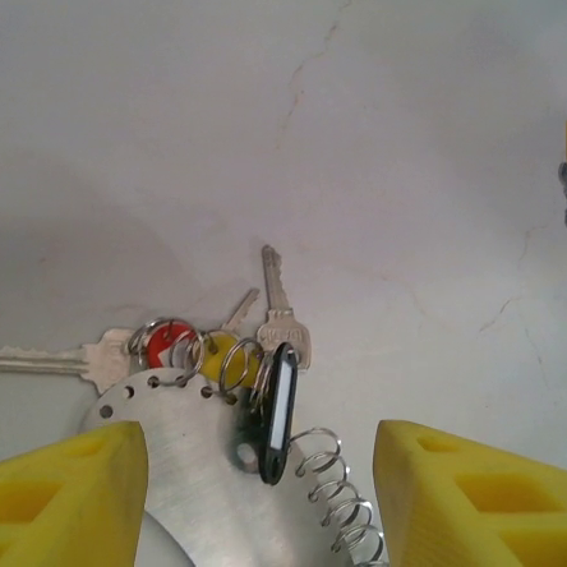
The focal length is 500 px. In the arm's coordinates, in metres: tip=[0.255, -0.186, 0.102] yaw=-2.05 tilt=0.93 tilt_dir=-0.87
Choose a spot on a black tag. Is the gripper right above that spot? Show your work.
Black tag: pixel (280, 415)
Spot straight below the gripper: (140, 453)
Gap right in the picture ≈ 0.041 m
Gap up in the picture ≈ 0.011 m
Picture right, in the arm's axes = (cos(yaw), sin(yaw)) = (cos(-2.05), sin(-2.05)) = (-0.461, -0.887)
Picture up, in the arm's axes = (-sin(yaw), cos(yaw)) = (0.887, -0.461)
Move = gap right × picture right + gap up × picture up = 0.041 × (-0.461, -0.887) + 0.011 × (0.887, -0.461) = (-0.009, -0.041) m
Goal = tip + move = (0.255, -0.186) + (-0.009, -0.041) = (0.246, -0.227) m
Distance to move = √((-0.009)² + (-0.041)²) = 0.042 m
Lined up (within 0.02 m)? 0.042 ≥ 0.02, so no
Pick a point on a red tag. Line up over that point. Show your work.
Red tag: pixel (169, 339)
Spot straight below the gripper: (140, 453)
Gap right in the picture ≈ 0.006 m
Gap up in the picture ≈ 0.038 m
Picture right, in the arm's axes = (cos(yaw), sin(yaw)) = (cos(-2.05), sin(-2.05)) = (-0.461, -0.887)
Picture up, in the arm's axes = (-sin(yaw), cos(yaw)) = (0.887, -0.461)
Move = gap right × picture right + gap up × picture up = 0.006 × (-0.461, -0.887) + 0.038 × (0.887, -0.461) = (0.031, -0.023) m
Goal = tip + move = (0.255, -0.186) + (0.031, -0.023) = (0.286, -0.209) m
Distance to move = √(0.031² + (-0.023)²) = 0.039 m
Already lined up (within 0.02 m)? 0.039 ≥ 0.02, so no
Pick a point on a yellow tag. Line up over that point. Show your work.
Yellow tag: pixel (216, 354)
Spot straight below the gripper: (140, 453)
Gap right in the picture ≈ 0.025 m
Gap up in the picture ≈ 0.034 m
Picture right, in the arm's axes = (cos(yaw), sin(yaw)) = (cos(-2.05), sin(-2.05)) = (-0.461, -0.887)
Picture up, in the arm's axes = (-sin(yaw), cos(yaw)) = (0.887, -0.461)
Move = gap right × picture right + gap up × picture up = 0.025 × (-0.461, -0.887) + 0.034 × (0.887, -0.461) = (0.019, -0.038) m
Goal = tip + move = (0.255, -0.186) + (0.019, -0.038) = (0.274, -0.224) m
Distance to move = √(0.019² + (-0.038)²) = 0.042 m
Already lined up (within 0.02 m)? 0.042 ≥ 0.02, so no
